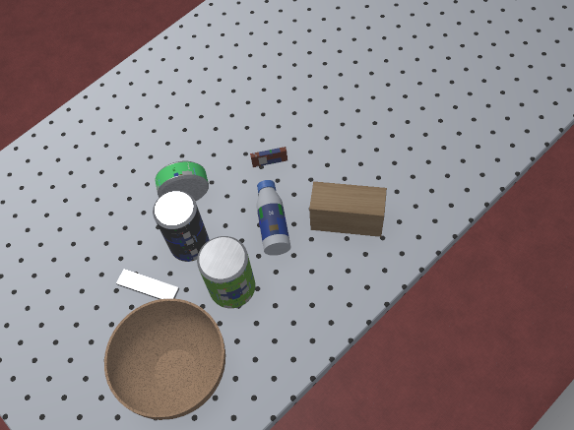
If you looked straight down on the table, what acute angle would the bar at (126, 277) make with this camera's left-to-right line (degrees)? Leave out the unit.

20

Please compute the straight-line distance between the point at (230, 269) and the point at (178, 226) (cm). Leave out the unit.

10

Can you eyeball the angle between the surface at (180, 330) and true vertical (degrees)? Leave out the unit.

49

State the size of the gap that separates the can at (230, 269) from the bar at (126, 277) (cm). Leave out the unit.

5

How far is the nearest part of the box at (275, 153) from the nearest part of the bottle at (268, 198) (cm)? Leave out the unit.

5

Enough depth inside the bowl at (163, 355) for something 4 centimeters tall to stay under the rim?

Yep.

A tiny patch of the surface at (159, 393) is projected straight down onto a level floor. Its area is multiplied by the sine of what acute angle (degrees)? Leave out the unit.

60

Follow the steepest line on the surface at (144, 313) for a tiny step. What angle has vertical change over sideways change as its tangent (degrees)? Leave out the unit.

82

